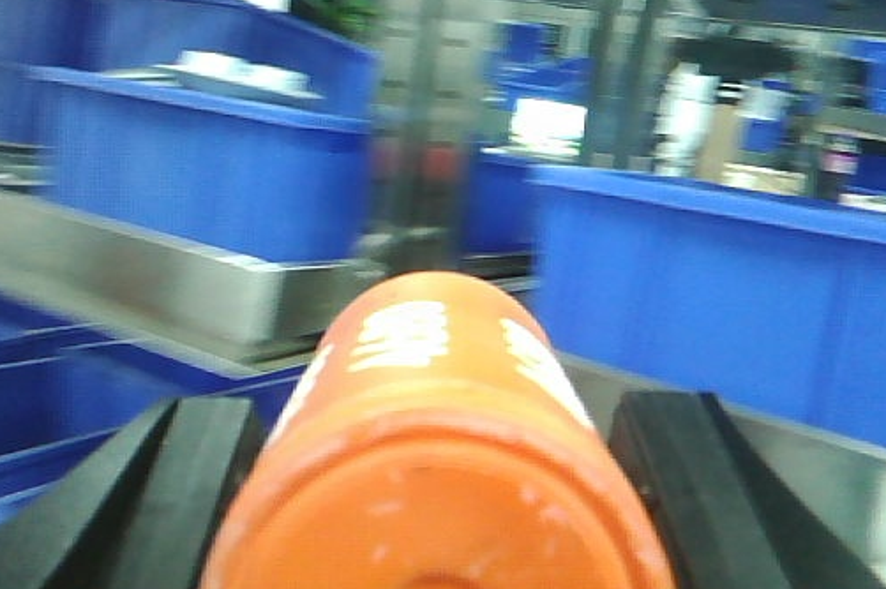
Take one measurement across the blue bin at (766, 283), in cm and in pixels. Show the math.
Physical size ≈ 15.2 cm
Endpoints: (741, 403), (785, 198)
Size in pixels = sqrt((785 - 741)^2 + (403 - 198)^2) = 210 px
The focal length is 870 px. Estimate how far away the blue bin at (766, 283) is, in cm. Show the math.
Distance = focal length * physical size / size in pixels = 870 * 15.2 / 210 = 63.0 cm
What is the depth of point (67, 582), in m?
0.076
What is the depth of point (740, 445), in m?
0.099
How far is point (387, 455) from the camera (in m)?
0.081
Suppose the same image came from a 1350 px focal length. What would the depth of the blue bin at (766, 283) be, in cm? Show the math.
Distance = focal length * physical size / size in pixels = 1350 * 15.2 / 210 = 97.7 cm
